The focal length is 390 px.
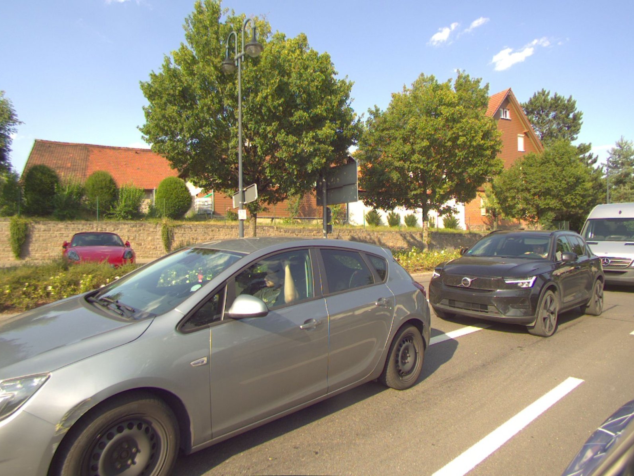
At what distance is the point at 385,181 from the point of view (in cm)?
1827

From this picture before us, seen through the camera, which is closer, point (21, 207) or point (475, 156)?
point (475, 156)

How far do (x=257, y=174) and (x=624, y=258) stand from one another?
36.9 ft

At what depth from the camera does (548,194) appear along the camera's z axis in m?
24.1

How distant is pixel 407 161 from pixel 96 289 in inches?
598

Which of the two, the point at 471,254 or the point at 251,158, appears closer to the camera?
the point at 471,254

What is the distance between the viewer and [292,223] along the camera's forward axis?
26155 mm

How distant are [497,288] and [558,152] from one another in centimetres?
2176

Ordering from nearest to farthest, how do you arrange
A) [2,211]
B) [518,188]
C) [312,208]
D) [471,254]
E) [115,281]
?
1. [115,281]
2. [471,254]
3. [2,211]
4. [518,188]
5. [312,208]

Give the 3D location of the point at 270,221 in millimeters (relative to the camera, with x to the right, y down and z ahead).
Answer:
(-3297, -1110, 27249)

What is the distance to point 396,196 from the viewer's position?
20.3 metres

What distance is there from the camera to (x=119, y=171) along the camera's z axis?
122 ft

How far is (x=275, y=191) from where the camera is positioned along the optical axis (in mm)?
14701

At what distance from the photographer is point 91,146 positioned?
39.8 metres

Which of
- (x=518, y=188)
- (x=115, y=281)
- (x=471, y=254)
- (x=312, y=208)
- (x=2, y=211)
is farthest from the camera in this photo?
(x=312, y=208)

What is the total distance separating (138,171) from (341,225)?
892 inches

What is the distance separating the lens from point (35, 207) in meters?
19.1

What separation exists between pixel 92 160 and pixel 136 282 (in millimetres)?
40668

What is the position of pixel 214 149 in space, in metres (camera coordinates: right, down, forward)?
(-3.32, -2.73, 12.45)

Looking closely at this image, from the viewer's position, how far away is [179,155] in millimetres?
12891

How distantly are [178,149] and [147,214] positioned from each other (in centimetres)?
1160

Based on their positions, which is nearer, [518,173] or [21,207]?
[21,207]

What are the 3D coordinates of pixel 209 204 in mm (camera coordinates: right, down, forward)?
(-7073, -2088, 25471)
